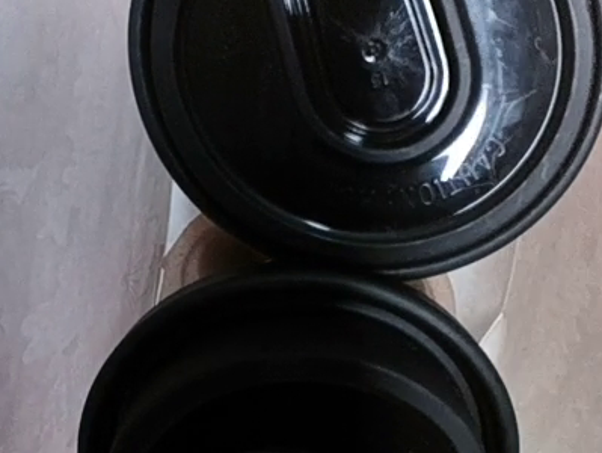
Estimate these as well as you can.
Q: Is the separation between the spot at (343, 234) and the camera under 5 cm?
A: Nope.
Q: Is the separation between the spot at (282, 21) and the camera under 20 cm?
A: Yep.
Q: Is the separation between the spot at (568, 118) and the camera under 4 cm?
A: Nope.
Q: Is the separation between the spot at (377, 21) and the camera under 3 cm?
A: Nope.
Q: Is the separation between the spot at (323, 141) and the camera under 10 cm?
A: Yep.
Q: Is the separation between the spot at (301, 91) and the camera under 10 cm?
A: Yep.
